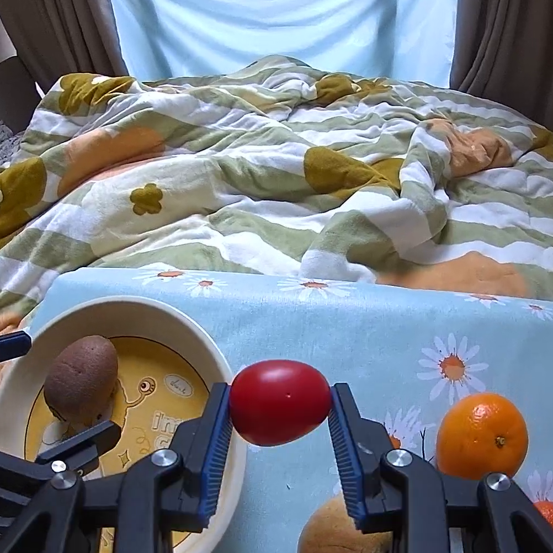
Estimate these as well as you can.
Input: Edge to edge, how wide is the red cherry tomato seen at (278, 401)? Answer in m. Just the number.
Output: 0.033
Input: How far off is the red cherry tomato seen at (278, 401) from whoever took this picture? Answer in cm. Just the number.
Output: 10.2
